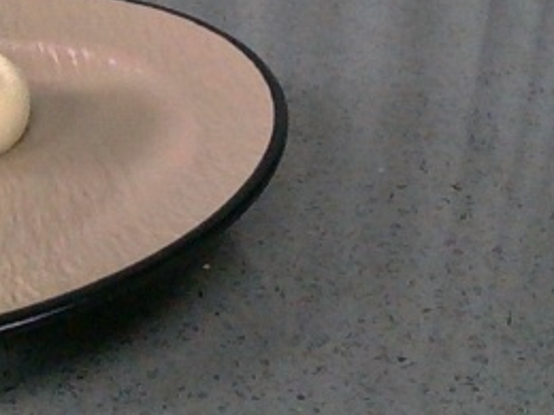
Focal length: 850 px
Query: Say the depth of the spot at pixel x=346, y=377. Give it in cm. Reply in plain English.
Result: I'd estimate 24.4 cm.
Query: Say the depth of the spot at pixel x=79, y=322. Give it in cm. Reply in plain English.
Result: I'd estimate 25.6 cm.
Query: Say the depth of the spot at pixel x=410, y=333. Give it in cm. Reply in plain English.
Result: I'd estimate 26.1 cm.
Query: Say the depth of the spot at pixel x=299, y=22. Give it in cm. Reply in plain English.
Result: I'd estimate 46.8 cm.
Query: Say the depth of the spot at pixel x=248, y=130. Give it in cm. Reply in plain English.
Result: I'd estimate 26.9 cm.
Query: Say the depth of the spot at pixel x=69, y=301. Give it in cm. Reply in plain English.
Result: I'd estimate 19.7 cm.
Query: Find the distance between the spot at pixel x=305, y=405 and the camera. Give it in cm. Reply in plain English.
Result: It's about 23.4 cm away.
Query: Tell me how far it is between the spot at pixel x=299, y=22 and the spot at pixel x=248, y=130. Give it in cm. Reply in plain English.
Result: Best guess: 21.5 cm.
